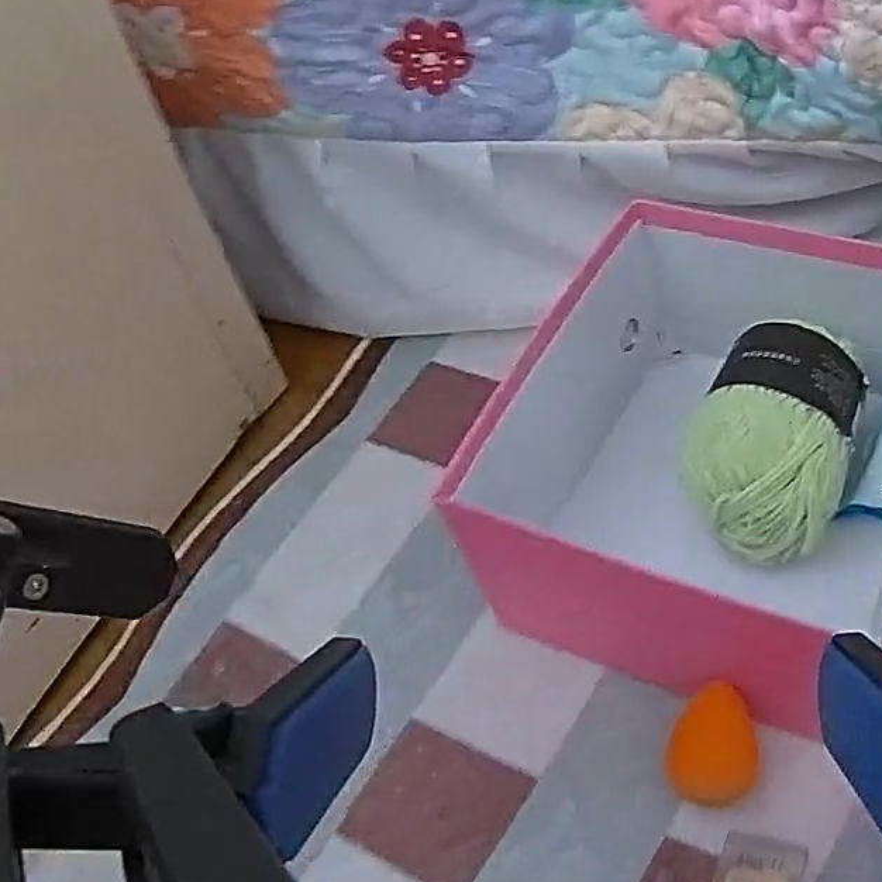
1. Scrolling through this picture from its upper end, which of the orange teardrop sponge or the green yarn ball do you come across first?
the green yarn ball
2. Right or left: which direction should I push the green yarn ball to close its gap with the photo's centre line?
left
3. Which edge of the photo, left or right, is the green yarn ball farther from?
left
